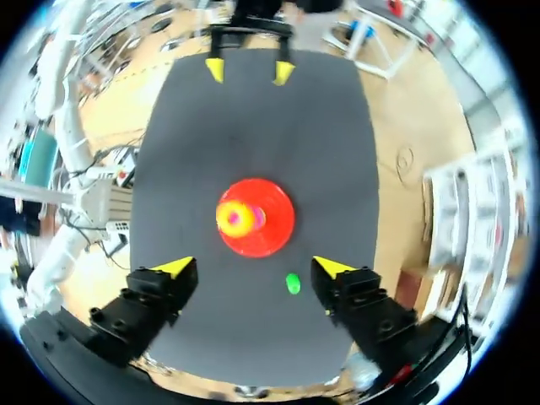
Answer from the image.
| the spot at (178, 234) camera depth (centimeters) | 41 |
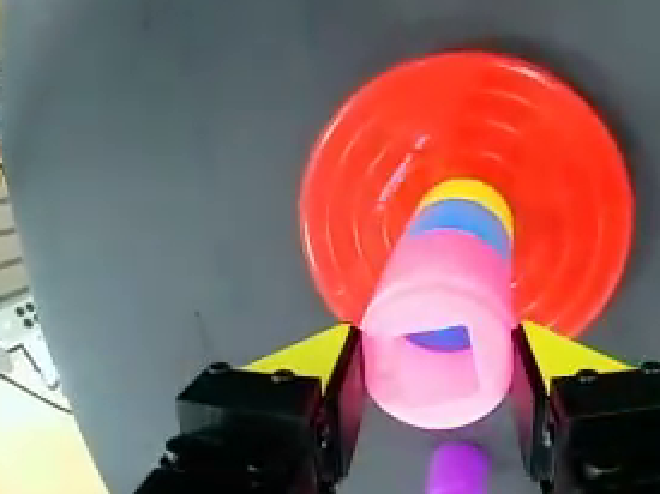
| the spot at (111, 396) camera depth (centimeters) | 39 |
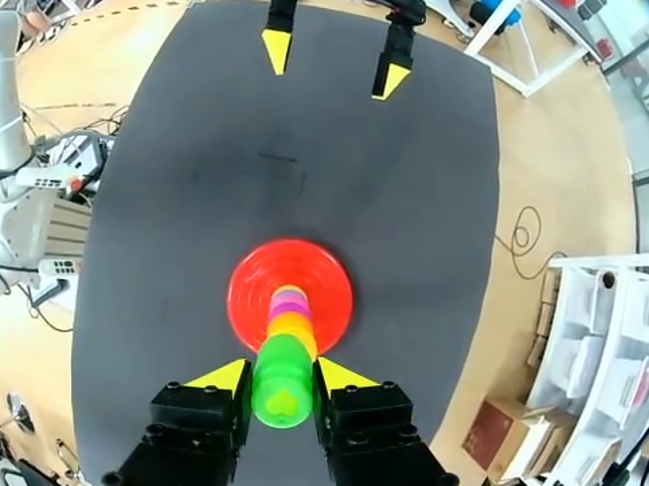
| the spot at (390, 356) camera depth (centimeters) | 41 |
